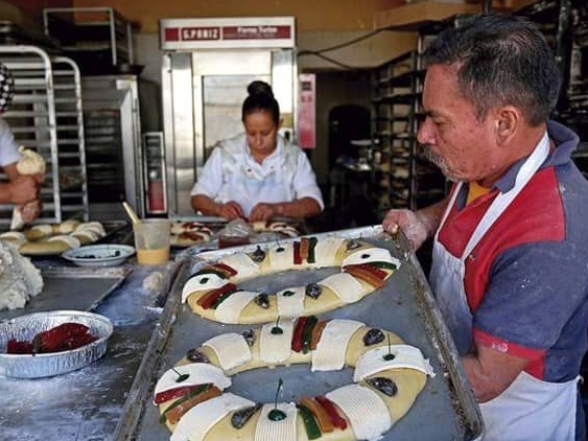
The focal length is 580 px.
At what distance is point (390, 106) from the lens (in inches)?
227

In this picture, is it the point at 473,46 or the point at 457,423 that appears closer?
the point at 457,423

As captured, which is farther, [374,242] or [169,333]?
[374,242]

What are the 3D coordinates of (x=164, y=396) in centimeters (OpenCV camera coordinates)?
(-23, 32, 104)

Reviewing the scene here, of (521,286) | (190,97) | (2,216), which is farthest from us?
(190,97)

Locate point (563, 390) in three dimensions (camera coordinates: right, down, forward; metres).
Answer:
(0.64, 0.40, 1.42)

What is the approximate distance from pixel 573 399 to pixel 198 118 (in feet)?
13.3

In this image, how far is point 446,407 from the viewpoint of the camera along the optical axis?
1.02 meters

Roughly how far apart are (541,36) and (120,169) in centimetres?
430

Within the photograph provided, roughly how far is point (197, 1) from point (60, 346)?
18.1 feet

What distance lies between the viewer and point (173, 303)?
146 centimetres

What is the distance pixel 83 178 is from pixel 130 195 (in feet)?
3.91

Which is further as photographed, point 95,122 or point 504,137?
point 95,122

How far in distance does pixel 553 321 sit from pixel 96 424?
933 mm

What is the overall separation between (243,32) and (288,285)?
363cm

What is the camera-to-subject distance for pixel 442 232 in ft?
5.56

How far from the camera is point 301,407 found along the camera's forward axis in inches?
39.8

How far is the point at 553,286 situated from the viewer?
1.20m

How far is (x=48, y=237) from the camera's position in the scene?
259cm

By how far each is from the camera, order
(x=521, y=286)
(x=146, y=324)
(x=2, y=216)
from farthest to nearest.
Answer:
(x=2, y=216) → (x=146, y=324) → (x=521, y=286)

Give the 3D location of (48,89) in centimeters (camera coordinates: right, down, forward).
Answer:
(-149, -80, 347)

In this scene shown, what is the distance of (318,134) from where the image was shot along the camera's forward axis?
8.80 m

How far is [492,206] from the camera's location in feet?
4.70
